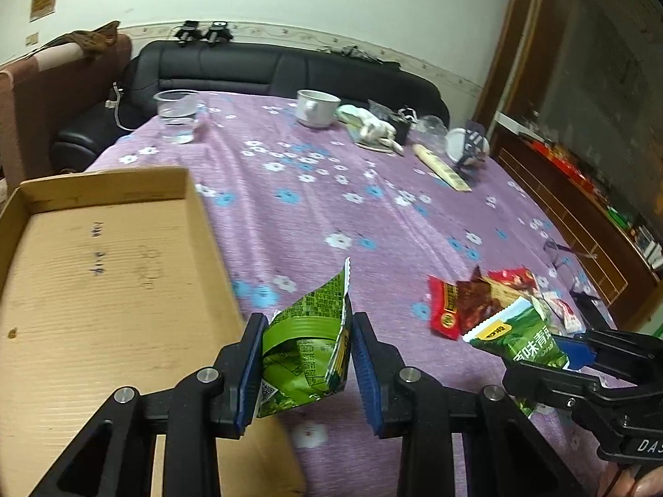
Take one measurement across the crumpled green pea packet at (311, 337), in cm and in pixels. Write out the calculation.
Actual size: about 3.2 cm
Edges: (263, 334), (349, 341)
Apparent size = sqrt((349 - 263)^2 + (341 - 334)^2) = 86 px
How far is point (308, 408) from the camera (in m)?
0.152
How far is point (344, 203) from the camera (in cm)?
34.8
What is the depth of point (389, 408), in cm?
6.8
